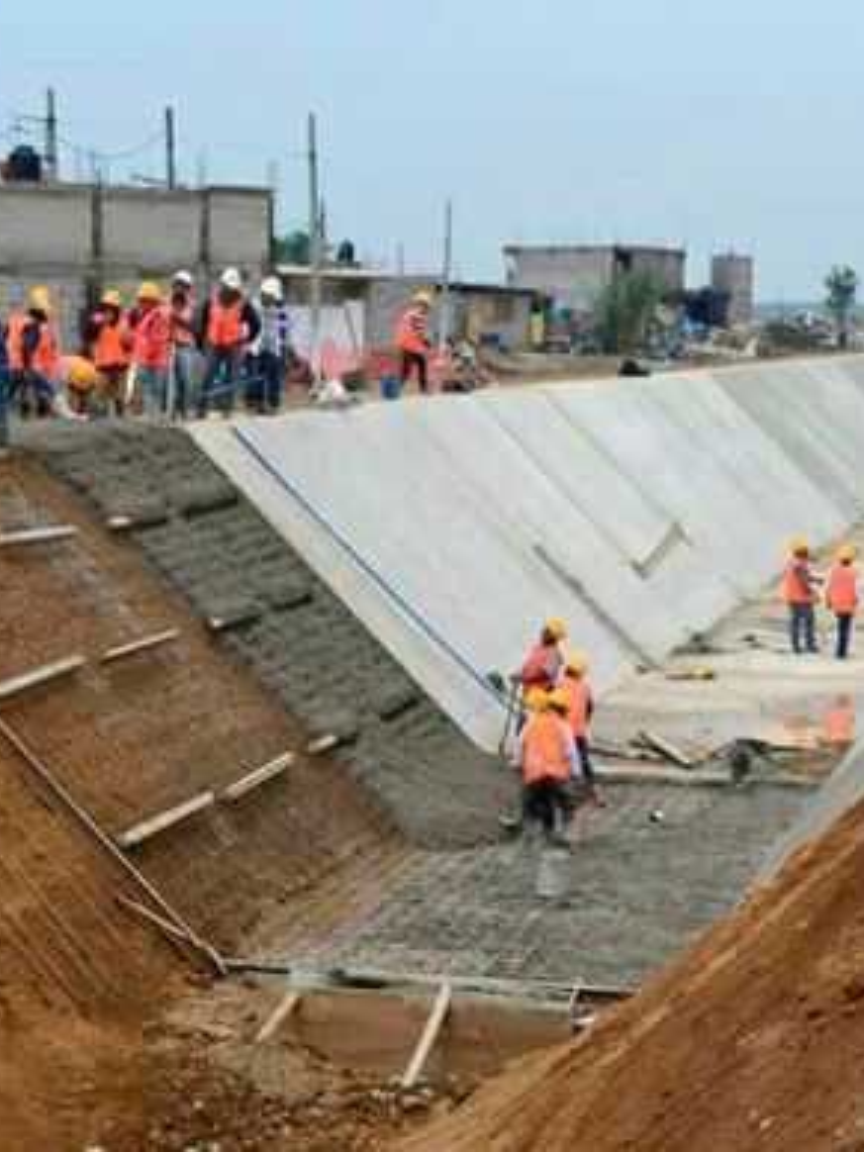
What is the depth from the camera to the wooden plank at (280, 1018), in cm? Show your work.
Edge pixels: (299, 989), (259, 1042)
True size across the view ~ 44.3 cm
Apparent size = sqrt((299 - 259)**2 + (1042 - 989)**2) = 66 px
Focal length ~ 1950 px
Distance from the camera = focal length * true size / apparent size = 1950 * 44.3 / 66 = 1308.9 cm
